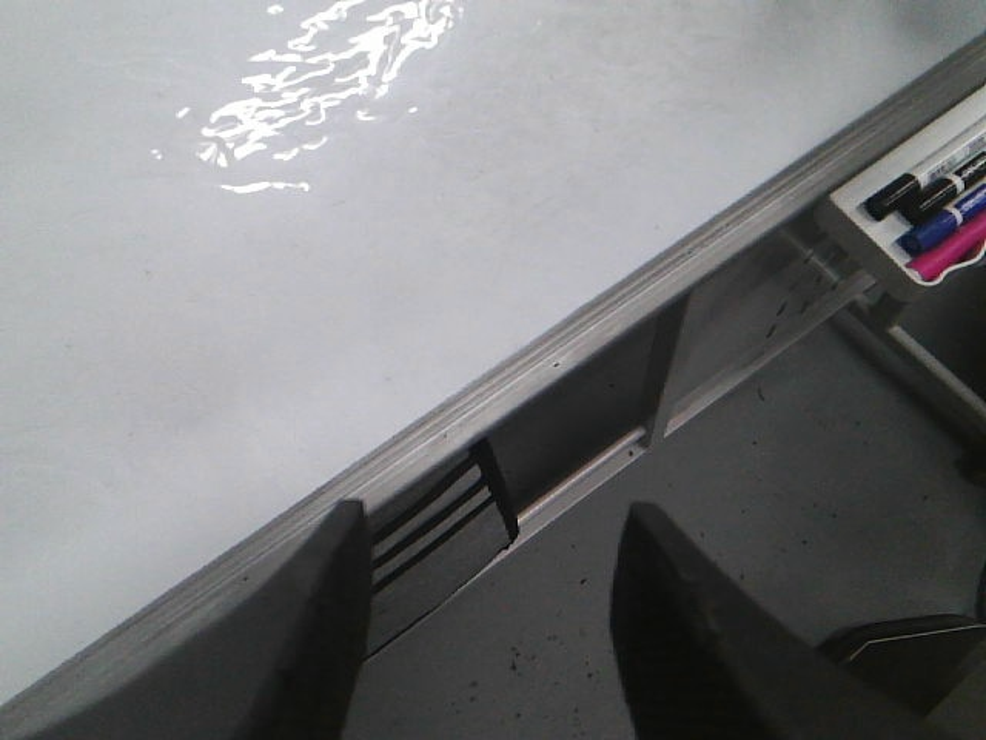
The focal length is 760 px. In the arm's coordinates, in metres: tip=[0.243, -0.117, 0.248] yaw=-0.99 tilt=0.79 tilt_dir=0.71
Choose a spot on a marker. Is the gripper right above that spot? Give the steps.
Marker: at (885, 201)
Spot straight below the gripper: (557, 675)
Gap right in the image ≈ 0.210 m
Gap up in the image ≈ 0.259 m
Image right, in the arm's axes = (cos(yaw), sin(yaw)) = (cos(-0.99), sin(-0.99)) = (0.549, -0.836)
Image up, in the arm's axes = (-sin(yaw), cos(yaw)) = (0.836, 0.549)
Move = gap right × image right + gap up × image up = 0.210 × (0.549, -0.836) + 0.259 × (0.836, 0.549) = (0.332, -0.033) m
New position = tip + move = (0.243, -0.117) + (0.332, -0.033) = (0.575, -0.150) m
Length of the move = √(0.332² + (-0.033)²) = 0.334 m
Lined up (within 0.02 m)? 0.334 ≥ 0.02, so no
